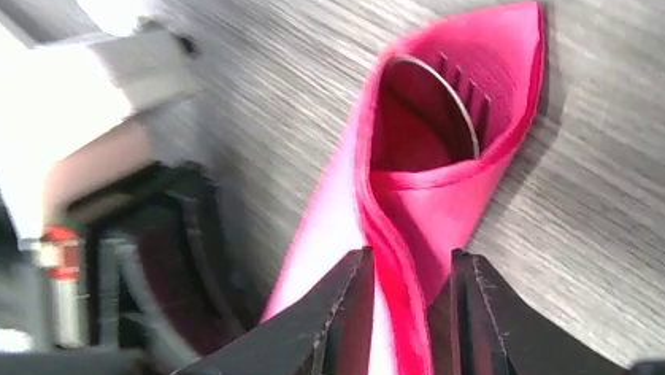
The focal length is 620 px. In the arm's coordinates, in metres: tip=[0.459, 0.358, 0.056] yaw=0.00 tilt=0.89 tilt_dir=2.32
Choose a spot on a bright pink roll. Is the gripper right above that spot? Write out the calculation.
Bright pink roll: pixel (392, 193)
Where the gripper would land: (493, 230)
Offset right in the picture ≈ -0.014 m
Offset up in the picture ≈ 0.014 m
Picture right, in the arm's axes = (cos(yaw), sin(yaw)) = (cos(0.00), sin(0.00)) = (1.000, 0.000)
Picture up, in the arm's axes = (-sin(yaw), cos(yaw)) = (0.000, 1.000)
Move = offset right × picture right + offset up × picture up = -0.014 × (1.000, 0.000) + 0.014 × (0.000, 1.000) = (-0.014, 0.014) m
Target = tip + move = (0.459, 0.358) + (-0.014, 0.014) = (0.445, 0.372) m
Length of the move = √((-0.014)² + 0.014²) = 0.01980 m
Lined up (within 0.02 m)? 0.01980 < 0.02, so yes
